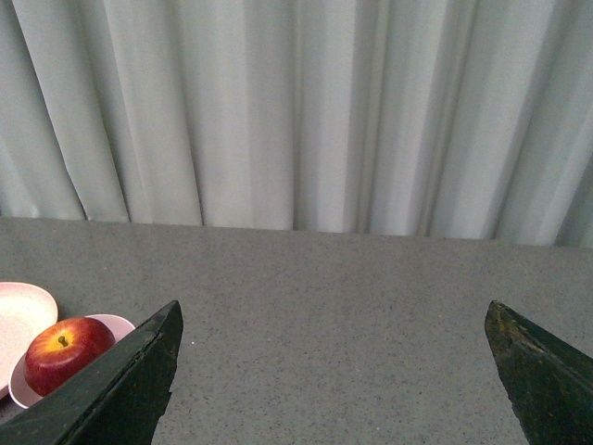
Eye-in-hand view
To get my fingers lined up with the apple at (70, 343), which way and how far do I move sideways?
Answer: About 22.7 cm left, I think.
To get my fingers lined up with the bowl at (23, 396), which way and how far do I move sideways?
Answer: About 27.3 cm left, I think.
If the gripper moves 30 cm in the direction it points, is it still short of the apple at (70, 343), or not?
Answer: no
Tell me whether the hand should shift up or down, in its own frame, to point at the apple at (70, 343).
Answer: The gripper should go down.
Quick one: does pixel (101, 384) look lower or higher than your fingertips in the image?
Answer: Pixel (101, 384) is lower in the image.
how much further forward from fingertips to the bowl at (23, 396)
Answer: Approximately 14.7 cm.
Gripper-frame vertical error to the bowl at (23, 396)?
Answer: You'd move 24.9 cm down.
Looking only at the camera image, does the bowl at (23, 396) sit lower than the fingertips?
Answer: Yes.
